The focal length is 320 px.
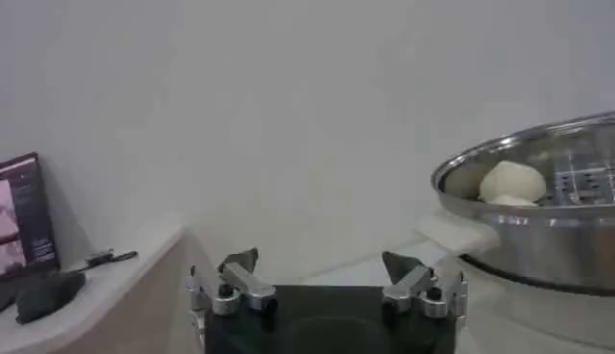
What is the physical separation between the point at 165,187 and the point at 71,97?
0.864 feet

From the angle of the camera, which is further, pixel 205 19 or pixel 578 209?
pixel 205 19

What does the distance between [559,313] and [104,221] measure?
0.799 metres

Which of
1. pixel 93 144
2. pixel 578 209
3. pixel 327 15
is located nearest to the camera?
pixel 578 209

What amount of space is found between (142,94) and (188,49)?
0.443 feet

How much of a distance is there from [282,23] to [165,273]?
60.2 cm

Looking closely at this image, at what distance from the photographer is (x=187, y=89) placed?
2.125ft

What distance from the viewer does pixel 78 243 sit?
2.343ft

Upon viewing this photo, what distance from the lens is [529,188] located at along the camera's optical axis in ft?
1.307

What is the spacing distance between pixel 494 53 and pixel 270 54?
437 mm

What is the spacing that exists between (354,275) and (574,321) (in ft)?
1.387

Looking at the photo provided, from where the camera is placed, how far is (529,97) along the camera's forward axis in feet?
2.047

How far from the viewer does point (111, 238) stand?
71.2cm

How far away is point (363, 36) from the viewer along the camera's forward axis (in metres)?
0.616

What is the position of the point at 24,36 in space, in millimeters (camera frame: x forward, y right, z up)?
(633, -562, 283)

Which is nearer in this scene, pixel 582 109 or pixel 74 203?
pixel 582 109

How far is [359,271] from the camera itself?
2.195ft

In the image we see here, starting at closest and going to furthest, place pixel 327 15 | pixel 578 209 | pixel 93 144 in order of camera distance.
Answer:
1. pixel 578 209
2. pixel 327 15
3. pixel 93 144

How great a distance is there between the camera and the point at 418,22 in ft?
1.986

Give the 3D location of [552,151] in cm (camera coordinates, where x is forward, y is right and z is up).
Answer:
(43.6, 34.2, 3.6)

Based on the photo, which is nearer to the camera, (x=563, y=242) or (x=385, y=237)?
(x=563, y=242)

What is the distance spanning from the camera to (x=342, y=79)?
2.083 feet

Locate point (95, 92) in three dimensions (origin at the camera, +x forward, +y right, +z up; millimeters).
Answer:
(653, -435, 175)
